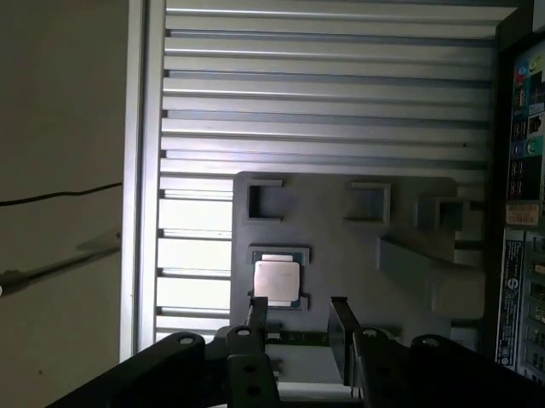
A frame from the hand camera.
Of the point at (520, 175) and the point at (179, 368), the point at (179, 368) is higher.
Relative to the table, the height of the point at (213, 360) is 23.1 cm.
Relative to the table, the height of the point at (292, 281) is 2.1 cm.
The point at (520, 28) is 4.3 cm above the table.
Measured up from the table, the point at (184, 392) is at 23.7 cm.
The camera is 33.4 cm above the table.
